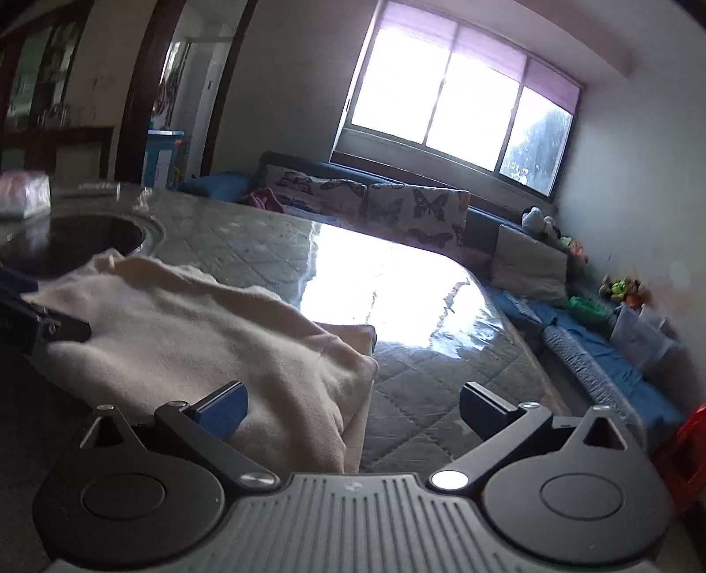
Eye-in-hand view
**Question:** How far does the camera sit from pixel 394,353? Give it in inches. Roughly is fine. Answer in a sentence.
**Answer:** In camera coordinates, pixel 394,353 has a depth of 11 in.

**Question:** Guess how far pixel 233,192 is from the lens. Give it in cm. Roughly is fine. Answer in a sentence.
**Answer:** From the lens, pixel 233,192 is about 151 cm away.

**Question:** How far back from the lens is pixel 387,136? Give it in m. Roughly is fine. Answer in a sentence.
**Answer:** The z-distance from the camera to pixel 387,136 is 2.51 m.

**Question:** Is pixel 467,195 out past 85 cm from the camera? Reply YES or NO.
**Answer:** YES.

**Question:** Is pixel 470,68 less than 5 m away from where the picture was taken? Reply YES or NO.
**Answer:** YES.

